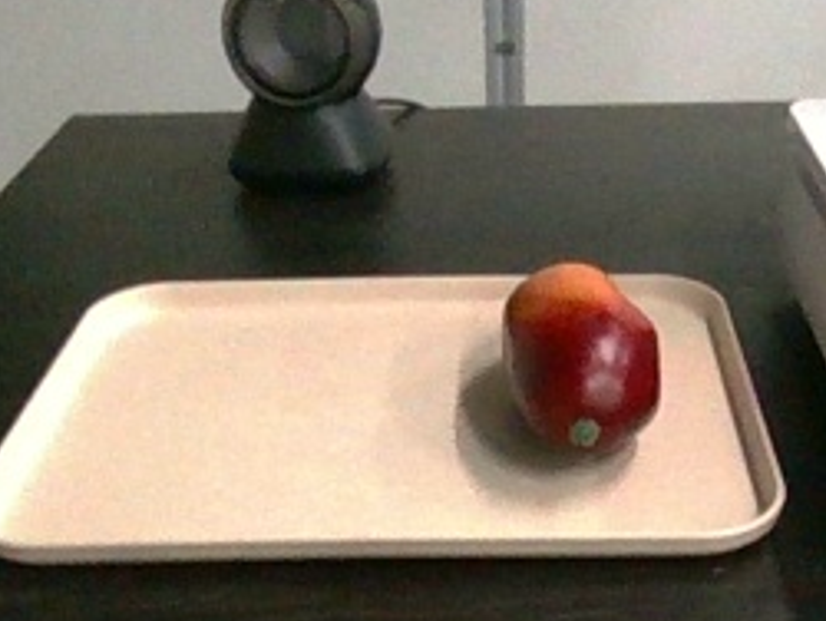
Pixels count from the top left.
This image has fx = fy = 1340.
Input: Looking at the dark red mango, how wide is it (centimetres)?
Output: 6.1 cm.
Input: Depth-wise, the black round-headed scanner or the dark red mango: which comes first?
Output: The dark red mango.
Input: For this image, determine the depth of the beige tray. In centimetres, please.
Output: 54.5 cm.
